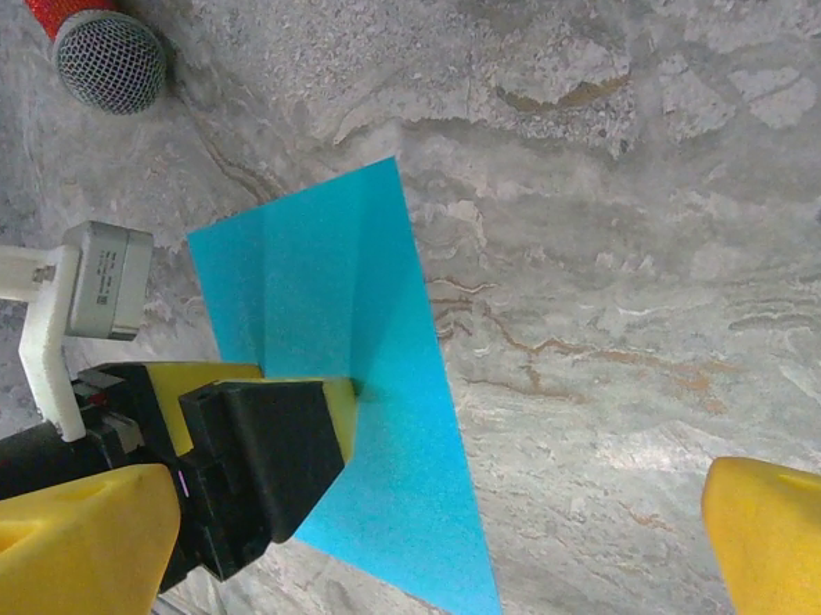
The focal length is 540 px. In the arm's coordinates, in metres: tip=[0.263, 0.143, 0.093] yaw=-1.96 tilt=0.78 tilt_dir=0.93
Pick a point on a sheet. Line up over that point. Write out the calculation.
Sheet: pixel (393, 435)
Going straight down, the gripper lands at: (640, 353)
Error right in the picture ≈ -0.105 m
Error up in the picture ≈ -0.067 m
Picture right, in the arm's axes = (cos(yaw), sin(yaw)) = (cos(-1.96), sin(-1.96)) = (-0.379, -0.925)
Picture up, in the arm's axes = (-sin(yaw), cos(yaw)) = (0.925, -0.379)
Move = error right × picture right + error up × picture up = -0.105 × (-0.379, -0.925) + (-0.067) × (0.925, -0.379) = (-0.022, 0.123) m
New position = tip + move = (0.263, 0.143) + (-0.022, 0.123) = (0.241, 0.266) m
Distance to move = √((-0.022)² + 0.123²) = 0.125 m
Lined up to begin with (within 0.02 m)? 0.125 ≥ 0.02, so no
